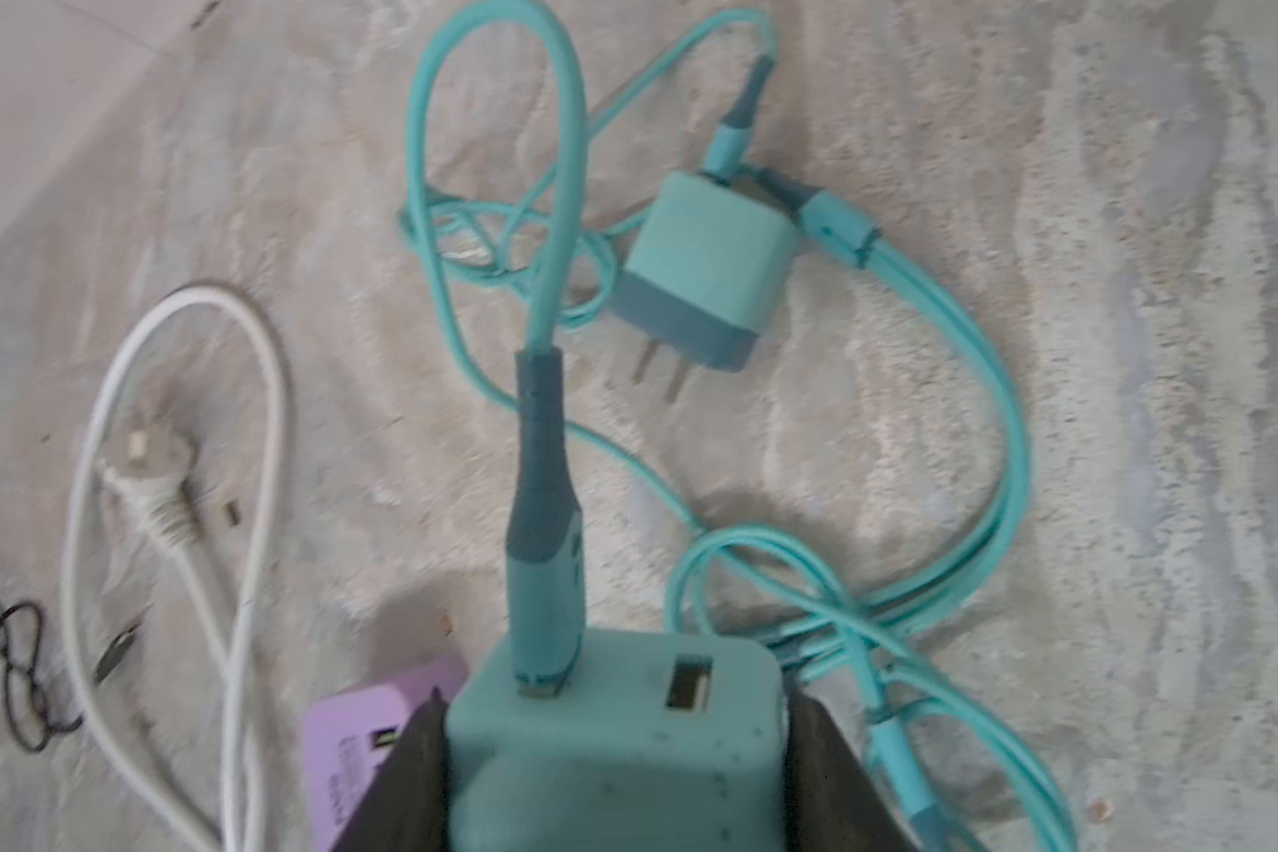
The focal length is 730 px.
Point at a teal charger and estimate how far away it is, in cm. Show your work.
Position in the image: (622, 782)
Edge pixels: (449, 779), (783, 779)
Size in pixels = 783 − 449 = 334 px
Actual size ≈ 3.6 cm
Distance = focal length × actual size ÷ size in pixels = 730 × 3.6 ÷ 334 = 7.9 cm
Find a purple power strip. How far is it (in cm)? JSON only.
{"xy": [352, 723], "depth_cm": 24.5}
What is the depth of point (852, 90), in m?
0.228
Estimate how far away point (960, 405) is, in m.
0.205
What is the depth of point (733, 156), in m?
0.223
